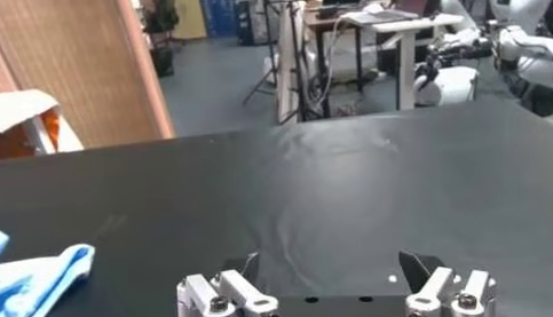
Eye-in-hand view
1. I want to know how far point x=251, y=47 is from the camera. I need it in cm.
580.0 cm
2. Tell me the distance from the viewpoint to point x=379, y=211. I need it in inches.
15.6 in
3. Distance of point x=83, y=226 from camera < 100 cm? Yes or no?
Yes
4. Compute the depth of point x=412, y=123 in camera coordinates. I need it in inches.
23.0 in
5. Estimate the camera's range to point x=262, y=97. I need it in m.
3.630 m
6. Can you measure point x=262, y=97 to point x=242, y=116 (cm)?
45.2 cm
